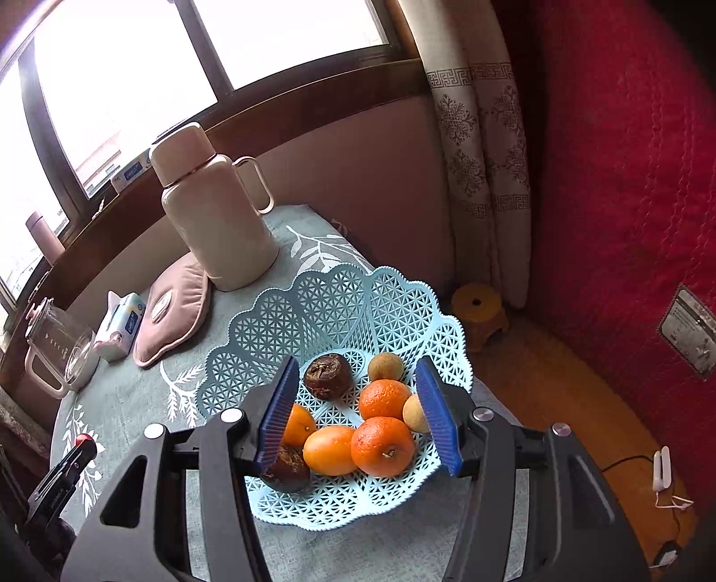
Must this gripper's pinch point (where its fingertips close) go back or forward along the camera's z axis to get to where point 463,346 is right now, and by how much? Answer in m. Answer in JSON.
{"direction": "forward", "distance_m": 0.035}

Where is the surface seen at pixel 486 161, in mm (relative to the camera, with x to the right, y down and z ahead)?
(366, -365, 639)

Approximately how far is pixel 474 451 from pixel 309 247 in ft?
1.178

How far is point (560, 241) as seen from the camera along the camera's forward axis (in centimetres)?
68.1

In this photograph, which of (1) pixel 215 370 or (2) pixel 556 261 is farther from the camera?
(2) pixel 556 261

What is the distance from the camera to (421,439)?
158 millimetres

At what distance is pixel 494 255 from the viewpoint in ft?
2.795

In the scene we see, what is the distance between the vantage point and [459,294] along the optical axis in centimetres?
98.6

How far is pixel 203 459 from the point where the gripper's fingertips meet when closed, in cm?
8.5

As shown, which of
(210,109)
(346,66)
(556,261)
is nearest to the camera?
(210,109)

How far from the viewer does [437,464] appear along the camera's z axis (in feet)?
0.391

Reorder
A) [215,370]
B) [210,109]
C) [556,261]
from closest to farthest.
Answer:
[215,370] → [210,109] → [556,261]

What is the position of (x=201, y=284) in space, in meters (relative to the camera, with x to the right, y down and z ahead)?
(-0.240, -0.013, 0.384)

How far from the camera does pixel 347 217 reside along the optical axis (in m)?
0.727

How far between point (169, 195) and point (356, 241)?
514 mm

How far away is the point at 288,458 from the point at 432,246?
2.872 ft

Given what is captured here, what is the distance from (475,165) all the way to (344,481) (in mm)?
760

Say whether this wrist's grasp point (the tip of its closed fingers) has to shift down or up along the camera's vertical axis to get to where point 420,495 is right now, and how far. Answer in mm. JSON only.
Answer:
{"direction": "down", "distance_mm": 98}

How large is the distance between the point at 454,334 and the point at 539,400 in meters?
0.837

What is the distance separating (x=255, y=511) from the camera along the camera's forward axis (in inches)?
4.79

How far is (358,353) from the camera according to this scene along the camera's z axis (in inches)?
9.74

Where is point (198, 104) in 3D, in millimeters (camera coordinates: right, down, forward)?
(-410, -495, 507)

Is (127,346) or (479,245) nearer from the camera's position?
(127,346)

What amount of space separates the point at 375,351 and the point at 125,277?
64.9 cm

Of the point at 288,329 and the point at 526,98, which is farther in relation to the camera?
the point at 526,98

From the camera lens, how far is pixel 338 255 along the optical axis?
14.12 inches

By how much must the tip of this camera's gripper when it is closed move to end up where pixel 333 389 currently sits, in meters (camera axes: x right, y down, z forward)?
(-0.018, 0.039, 0.078)
